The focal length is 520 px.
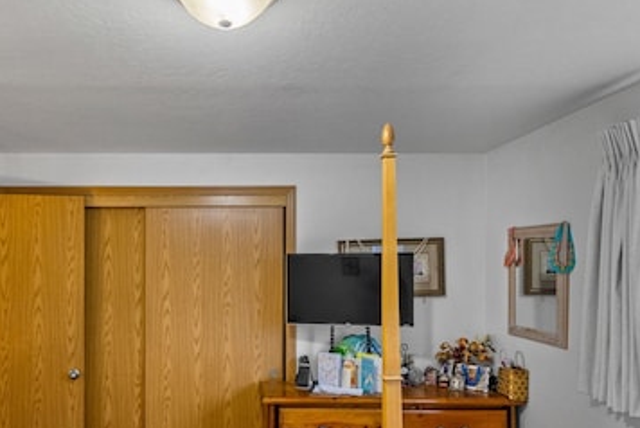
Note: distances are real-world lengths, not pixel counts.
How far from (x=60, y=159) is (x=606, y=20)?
2941 mm

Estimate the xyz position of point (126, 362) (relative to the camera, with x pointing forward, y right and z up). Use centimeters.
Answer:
(323, -129, -99)

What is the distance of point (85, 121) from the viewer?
2.60m

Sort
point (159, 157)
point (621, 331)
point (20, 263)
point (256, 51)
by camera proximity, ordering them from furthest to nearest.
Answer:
point (159, 157)
point (20, 263)
point (621, 331)
point (256, 51)

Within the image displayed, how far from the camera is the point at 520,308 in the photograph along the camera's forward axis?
10.7ft

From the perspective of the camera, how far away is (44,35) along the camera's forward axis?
1652 millimetres

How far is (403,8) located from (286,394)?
2.13 meters

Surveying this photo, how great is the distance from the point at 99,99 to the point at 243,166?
1.29 meters

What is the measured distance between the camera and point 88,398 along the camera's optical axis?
3.15 metres

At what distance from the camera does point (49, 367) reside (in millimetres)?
2849

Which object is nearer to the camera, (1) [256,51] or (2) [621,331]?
(1) [256,51]

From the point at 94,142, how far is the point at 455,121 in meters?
2.03

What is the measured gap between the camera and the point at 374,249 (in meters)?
3.55

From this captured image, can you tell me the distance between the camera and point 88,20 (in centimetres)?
159

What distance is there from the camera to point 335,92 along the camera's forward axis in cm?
238

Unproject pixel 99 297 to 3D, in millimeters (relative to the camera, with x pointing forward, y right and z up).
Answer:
(3253, -1472, -554)

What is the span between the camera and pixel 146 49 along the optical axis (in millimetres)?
1819

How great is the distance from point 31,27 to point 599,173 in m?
2.32

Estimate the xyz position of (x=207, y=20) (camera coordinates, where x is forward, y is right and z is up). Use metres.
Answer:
(1.47, -0.32, 0.52)

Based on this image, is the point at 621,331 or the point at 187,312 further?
the point at 187,312

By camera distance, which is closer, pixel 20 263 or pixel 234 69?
pixel 234 69

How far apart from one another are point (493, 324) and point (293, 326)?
4.16 ft

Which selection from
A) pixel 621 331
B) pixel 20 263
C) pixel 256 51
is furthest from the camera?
pixel 20 263
